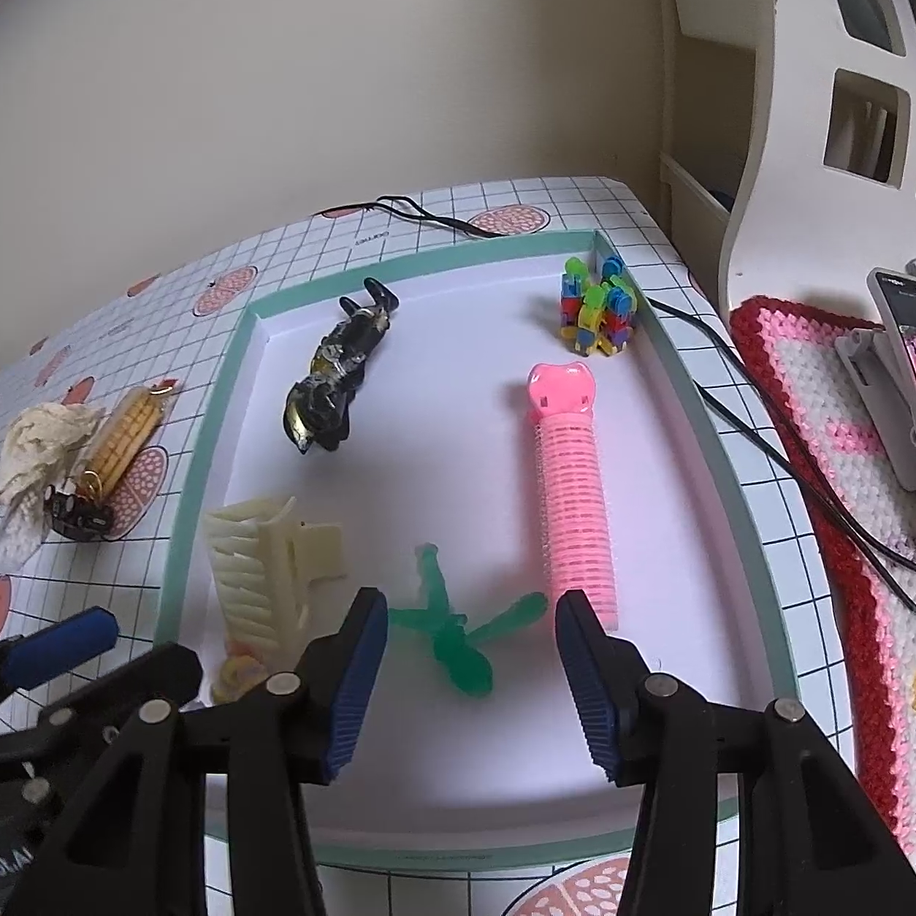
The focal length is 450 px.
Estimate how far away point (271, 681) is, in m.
0.076
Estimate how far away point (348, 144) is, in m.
0.379
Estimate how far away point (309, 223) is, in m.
0.379
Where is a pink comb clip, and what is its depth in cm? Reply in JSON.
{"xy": [562, 393], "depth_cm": 17.1}
